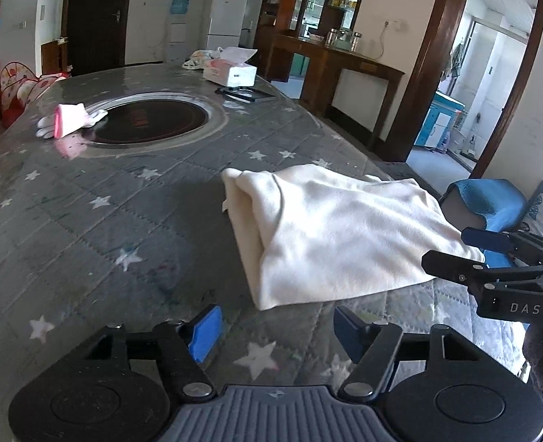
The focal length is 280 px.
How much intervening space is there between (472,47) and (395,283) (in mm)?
4174

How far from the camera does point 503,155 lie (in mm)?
1225

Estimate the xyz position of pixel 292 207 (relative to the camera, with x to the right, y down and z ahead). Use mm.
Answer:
(18, -12, 245)

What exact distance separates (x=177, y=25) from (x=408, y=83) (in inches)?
131.85

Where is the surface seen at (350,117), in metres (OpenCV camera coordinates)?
(0.748, -1.007, 2.463)

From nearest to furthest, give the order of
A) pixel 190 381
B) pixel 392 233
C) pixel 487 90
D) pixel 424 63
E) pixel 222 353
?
pixel 190 381 < pixel 222 353 < pixel 392 233 < pixel 424 63 < pixel 487 90

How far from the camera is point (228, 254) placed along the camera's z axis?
0.228 m

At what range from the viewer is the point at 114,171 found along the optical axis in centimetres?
29.4

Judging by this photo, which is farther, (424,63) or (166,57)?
(166,57)

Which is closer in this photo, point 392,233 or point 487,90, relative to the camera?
point 392,233

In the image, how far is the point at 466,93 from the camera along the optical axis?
2792mm

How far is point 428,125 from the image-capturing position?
2419 millimetres

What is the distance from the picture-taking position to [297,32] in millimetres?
3388

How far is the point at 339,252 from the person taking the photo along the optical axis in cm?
22.0

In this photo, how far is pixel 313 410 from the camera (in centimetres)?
5.0

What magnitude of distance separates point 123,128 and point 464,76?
4118mm

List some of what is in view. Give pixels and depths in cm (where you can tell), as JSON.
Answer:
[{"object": "doorway", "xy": [495, 94]}, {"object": "glossy desk", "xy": [157, 75], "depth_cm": 68.8}]

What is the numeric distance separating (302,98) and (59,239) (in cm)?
318.3
